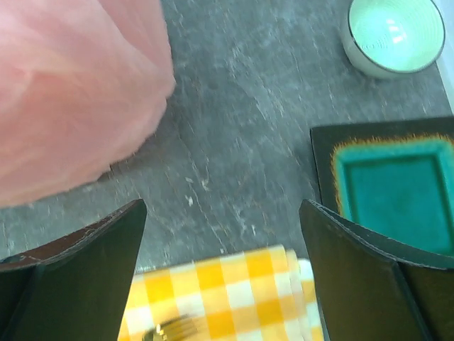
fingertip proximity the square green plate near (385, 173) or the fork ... fork
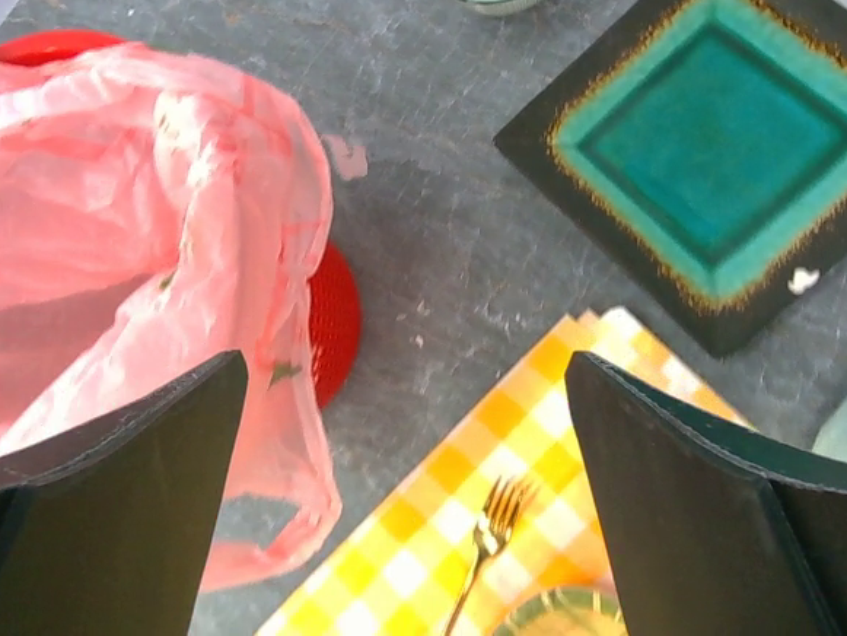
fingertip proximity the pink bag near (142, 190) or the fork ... pink bag
